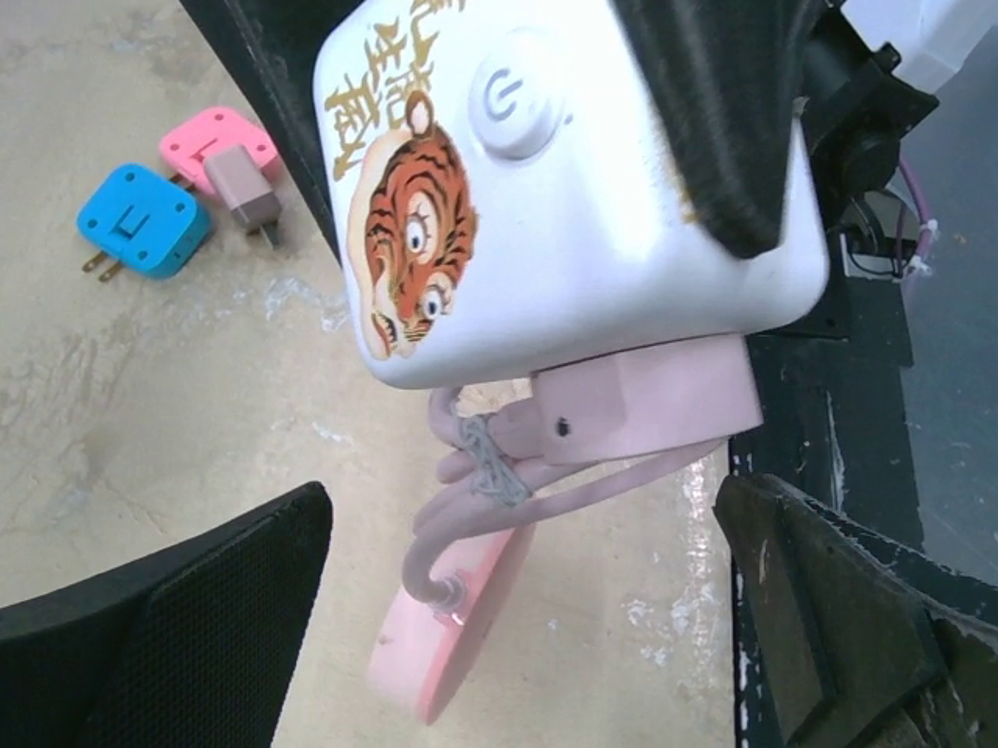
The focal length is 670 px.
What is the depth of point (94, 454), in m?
0.357
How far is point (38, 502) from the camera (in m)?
0.344
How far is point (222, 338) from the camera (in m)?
0.395
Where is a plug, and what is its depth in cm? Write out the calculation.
Location: (234, 175)
Edge pixels: (218, 151), (280, 243)
Span in the image = √((280 − 218)² + (243 − 151)²) = 111 px
True span ≈ 6.4 cm
Distance from the camera = focal length × true span / span in the image = 670 × 6.4 / 111 = 38.6 cm
